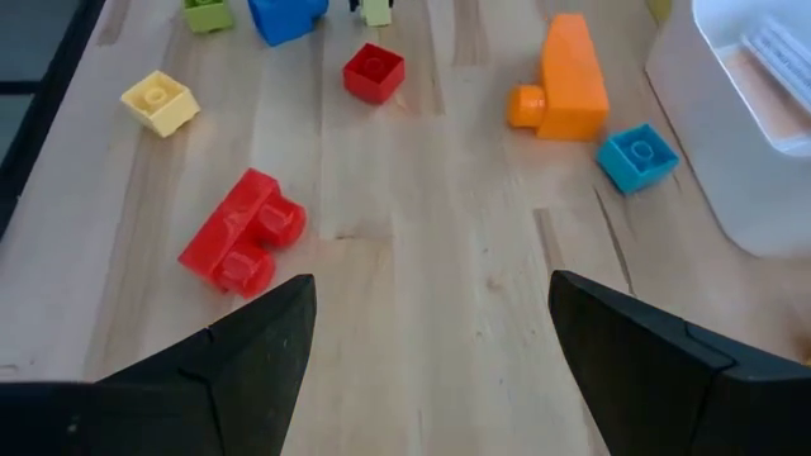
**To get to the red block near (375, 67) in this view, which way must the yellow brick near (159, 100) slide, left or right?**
right

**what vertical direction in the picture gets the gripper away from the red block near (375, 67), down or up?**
down

